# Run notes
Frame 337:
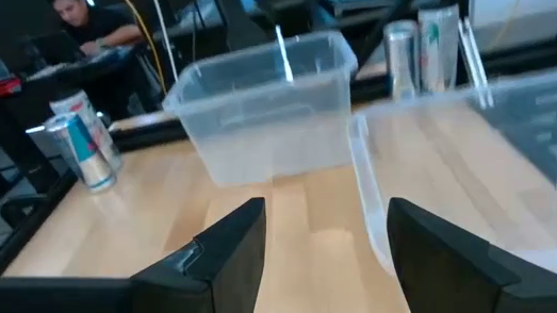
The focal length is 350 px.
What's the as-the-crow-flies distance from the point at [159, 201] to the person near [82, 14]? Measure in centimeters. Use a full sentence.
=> The vector from the point at [159, 201] to the person near [82, 14] has a length of 215.3 centimeters.
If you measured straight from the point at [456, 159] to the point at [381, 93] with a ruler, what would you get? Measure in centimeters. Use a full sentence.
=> The point at [456, 159] and the point at [381, 93] are 23.4 centimeters apart.
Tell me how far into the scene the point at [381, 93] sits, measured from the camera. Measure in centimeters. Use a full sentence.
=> The camera sees the point at [381, 93] at a depth of 64.3 centimeters.
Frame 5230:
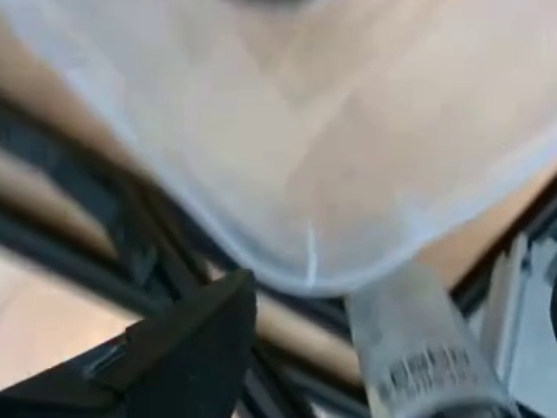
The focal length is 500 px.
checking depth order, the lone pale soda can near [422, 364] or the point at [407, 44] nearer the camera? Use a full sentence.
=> In this photo, of the lone pale soda can near [422, 364] and the point at [407, 44], the one closer to the camera is the lone pale soda can near [422, 364].
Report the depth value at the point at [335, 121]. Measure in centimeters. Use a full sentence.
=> The camera's distance to the point at [335, 121] comes out to 29.3 centimeters.
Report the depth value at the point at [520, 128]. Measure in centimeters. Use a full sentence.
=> Measured from the camera, the point at [520, 128] is 29.8 centimeters away.
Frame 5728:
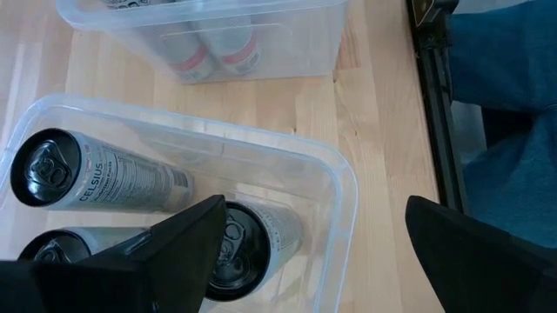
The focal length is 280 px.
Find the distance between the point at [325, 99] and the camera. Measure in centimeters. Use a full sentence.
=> The depth of the point at [325, 99] is 33.6 centimeters.
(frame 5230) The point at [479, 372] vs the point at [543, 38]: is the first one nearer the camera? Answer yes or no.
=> Yes
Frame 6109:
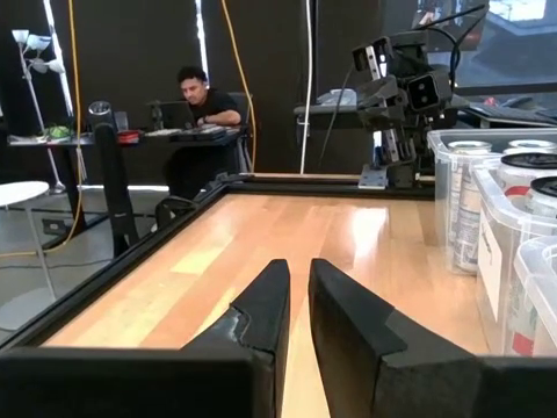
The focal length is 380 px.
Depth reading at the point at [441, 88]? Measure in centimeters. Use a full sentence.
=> The distance between the lens and the point at [441, 88] is 54.3 centimeters.
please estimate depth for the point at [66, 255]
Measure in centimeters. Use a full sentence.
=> The z-distance from the camera to the point at [66, 255] is 253.8 centimeters.
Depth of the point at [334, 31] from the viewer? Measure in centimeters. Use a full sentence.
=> As far as I can tell, the point at [334, 31] is 114.8 centimeters from the camera.
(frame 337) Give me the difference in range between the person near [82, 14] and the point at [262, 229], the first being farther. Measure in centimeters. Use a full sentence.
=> The depth of the person near [82, 14] minus the depth of the point at [262, 229] comes out to 205.9 centimeters.
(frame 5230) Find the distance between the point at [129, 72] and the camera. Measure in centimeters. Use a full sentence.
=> Along the camera's viewing axis, the point at [129, 72] is 27.9 centimeters out.
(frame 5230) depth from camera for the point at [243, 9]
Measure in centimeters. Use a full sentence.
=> As far as I can tell, the point at [243, 9] is 26.7 centimeters from the camera.
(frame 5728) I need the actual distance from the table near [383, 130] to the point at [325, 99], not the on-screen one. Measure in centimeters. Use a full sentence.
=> The distance separating the table near [383, 130] and the point at [325, 99] is roughly 7.6 centimeters.
